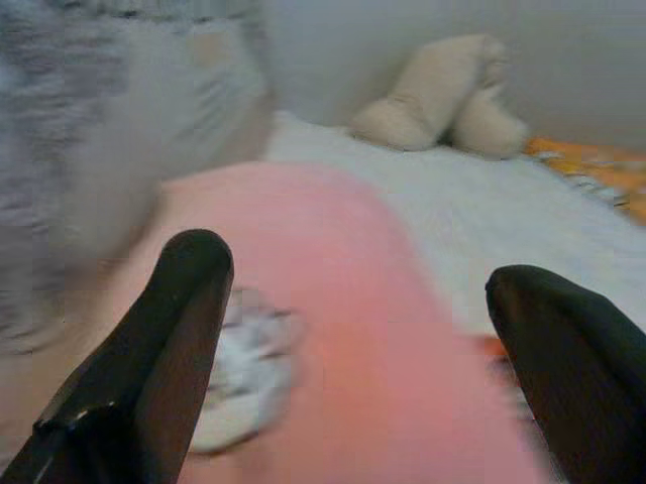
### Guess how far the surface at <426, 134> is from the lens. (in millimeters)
1047 mm

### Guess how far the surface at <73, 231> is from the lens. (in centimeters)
28.4 cm

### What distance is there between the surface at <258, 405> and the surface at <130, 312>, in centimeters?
12.3 cm

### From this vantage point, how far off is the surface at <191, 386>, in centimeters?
7.6 cm

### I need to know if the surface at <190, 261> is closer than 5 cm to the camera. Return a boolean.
false

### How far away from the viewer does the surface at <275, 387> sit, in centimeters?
18.4 cm

